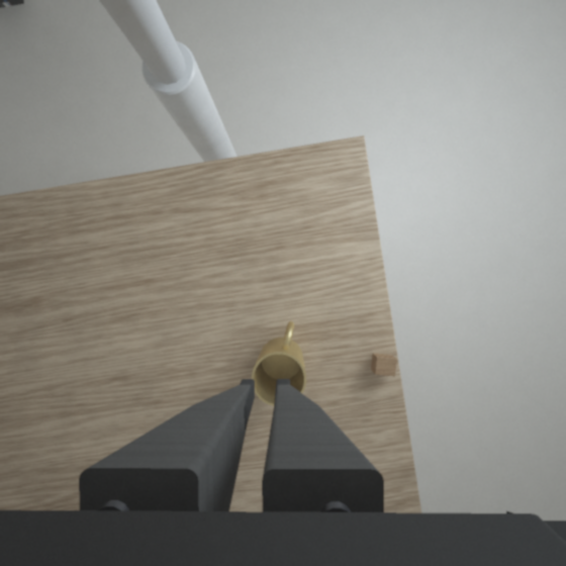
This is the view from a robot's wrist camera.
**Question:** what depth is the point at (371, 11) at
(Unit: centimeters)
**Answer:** 112.8 centimeters.

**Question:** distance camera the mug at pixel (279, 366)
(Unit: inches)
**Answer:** 20.5 inches.

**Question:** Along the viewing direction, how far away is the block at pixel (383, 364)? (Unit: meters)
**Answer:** 0.493 meters.

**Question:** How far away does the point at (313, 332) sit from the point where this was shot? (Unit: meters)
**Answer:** 0.523 meters.

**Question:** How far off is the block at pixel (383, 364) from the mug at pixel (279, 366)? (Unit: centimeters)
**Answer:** 17.0 centimeters.

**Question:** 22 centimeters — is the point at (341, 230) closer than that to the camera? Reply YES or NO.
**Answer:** NO.

